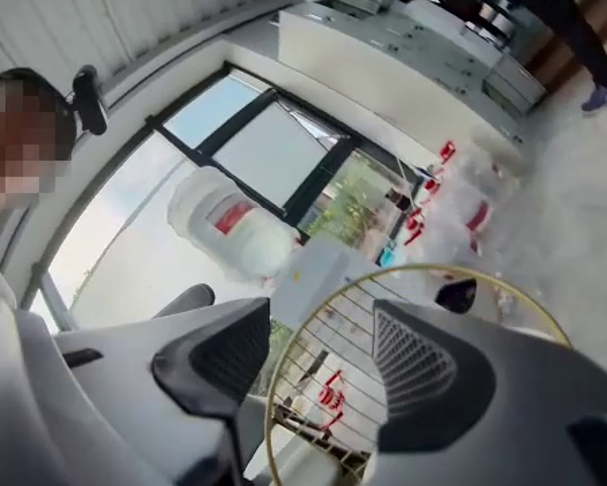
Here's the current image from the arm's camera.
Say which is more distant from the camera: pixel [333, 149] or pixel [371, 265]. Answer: pixel [333, 149]
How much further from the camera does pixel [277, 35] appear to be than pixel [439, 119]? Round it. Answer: roughly 34 centimetres
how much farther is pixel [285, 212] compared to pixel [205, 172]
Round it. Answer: roughly 59 centimetres
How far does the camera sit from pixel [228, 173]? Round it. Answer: roughly 123 centimetres
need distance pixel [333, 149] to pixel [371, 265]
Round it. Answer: roughly 104 centimetres
